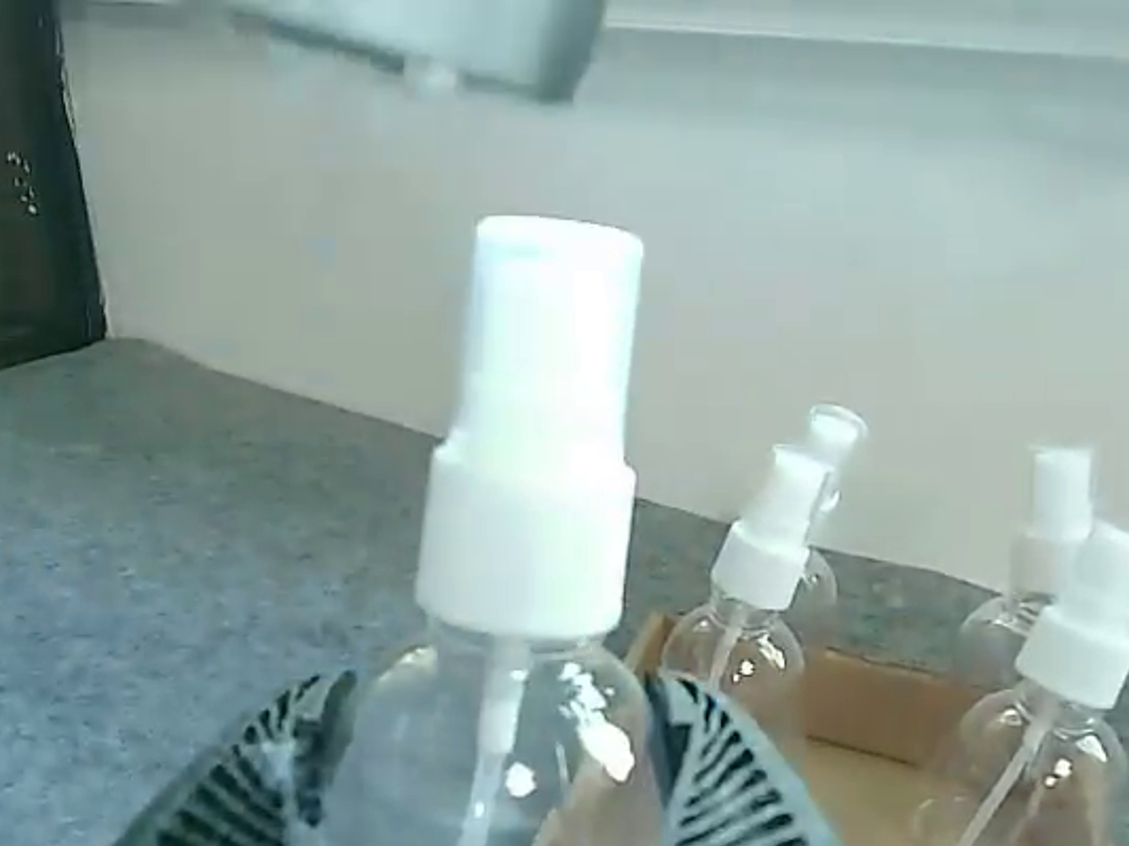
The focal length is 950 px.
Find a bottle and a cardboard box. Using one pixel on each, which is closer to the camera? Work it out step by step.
Bottle: pixel (992, 635), depth ≈ 29.0 cm
Cardboard box: pixel (859, 760), depth ≈ 36.3 cm
Compare the depths: 29.0 < 36.3
Answer: bottle
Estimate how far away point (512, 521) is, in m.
0.09
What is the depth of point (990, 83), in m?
0.39
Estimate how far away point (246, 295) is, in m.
0.66
